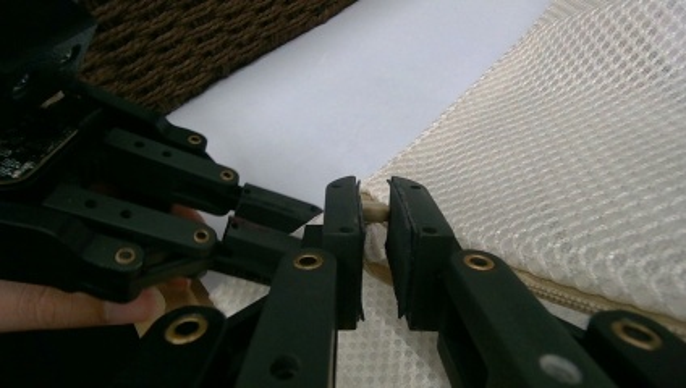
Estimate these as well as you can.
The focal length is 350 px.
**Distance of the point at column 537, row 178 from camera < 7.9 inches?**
yes

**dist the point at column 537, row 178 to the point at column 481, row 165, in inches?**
around 1.0 inches

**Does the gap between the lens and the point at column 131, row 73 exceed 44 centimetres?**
no

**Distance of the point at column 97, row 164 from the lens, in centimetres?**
around 13.2 centimetres

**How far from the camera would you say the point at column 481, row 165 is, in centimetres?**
around 16.2 centimetres

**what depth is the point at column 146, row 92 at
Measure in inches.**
around 10.0 inches

